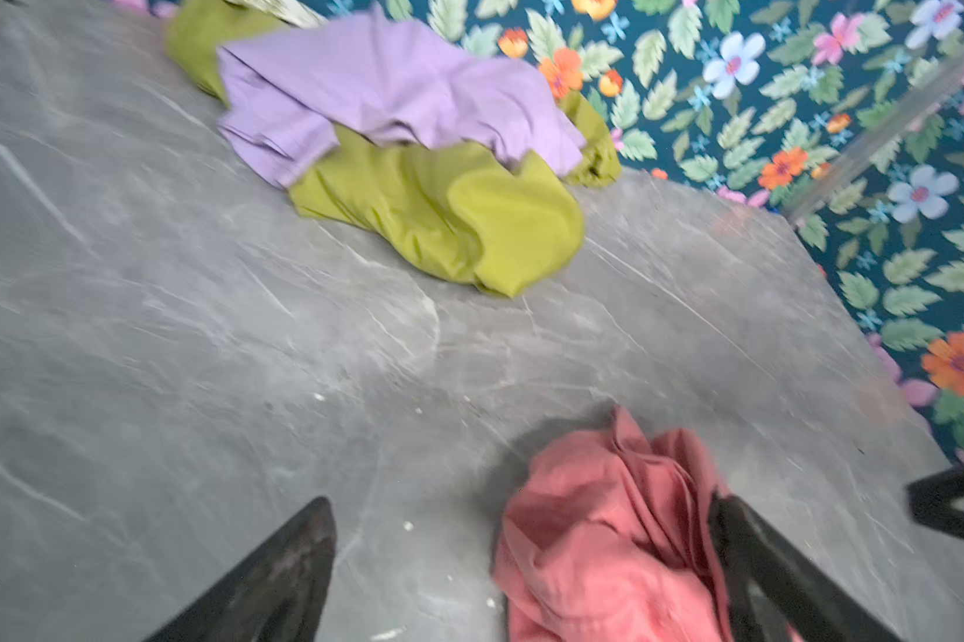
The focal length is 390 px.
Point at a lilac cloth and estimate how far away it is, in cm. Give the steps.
Pixel: (367, 72)
Opposite edges: (228, 100), (547, 86)
Size in the image = √((547 - 228)² + (100 - 86)²) = 319 px
Real size ≈ 29.8 cm
Distance = focal length · real size / size in the image = 390 · 29.8 / 319 = 36.4 cm
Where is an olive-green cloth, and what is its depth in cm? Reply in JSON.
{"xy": [483, 225], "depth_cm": 31.2}
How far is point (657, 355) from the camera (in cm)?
43.6
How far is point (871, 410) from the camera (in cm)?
54.5
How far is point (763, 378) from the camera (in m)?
0.49
